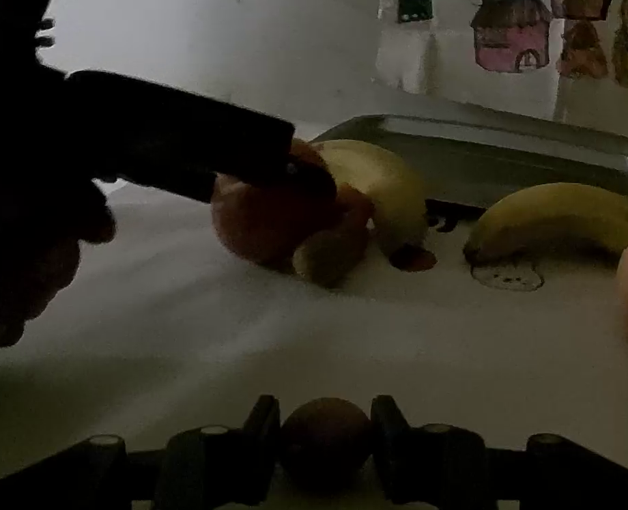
camera range gap pixel (627, 175) over pixel (377, 264):
5 in
camera range gap pixel (349, 67) over pixel (535, 102):
3 in
camera range gap pixel (358, 133) over the small round brown fruit at (325, 444):
15 in
farther from camera (pixel (581, 101) vs pixel (160, 402)):
pixel (581, 101)
est. distance the small round brown fruit at (325, 444) to pixel (160, 402):
4 in
